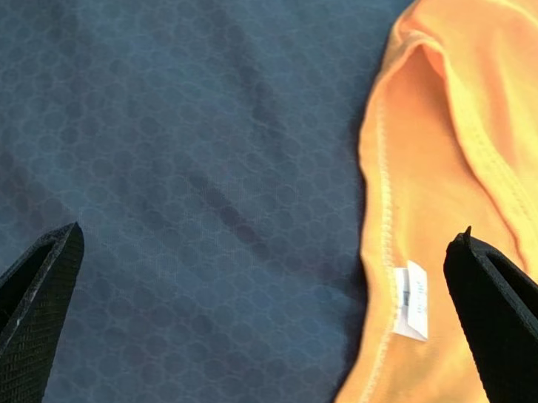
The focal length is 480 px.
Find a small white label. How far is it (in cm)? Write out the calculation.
Location: (411, 276)
Endpoints: (411, 262), (411, 337)
Size in pixels = 337 − 262 = 75 px
Physical size ≈ 2.7 cm
Depth = focal length × physical size ÷ size in pixels = 480 × 2.7 ÷ 75 = 17.3 cm
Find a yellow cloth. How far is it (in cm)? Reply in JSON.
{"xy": [530, 135], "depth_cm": 17.8}
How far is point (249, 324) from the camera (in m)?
0.164
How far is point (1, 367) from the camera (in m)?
0.075
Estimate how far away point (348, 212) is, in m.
0.184
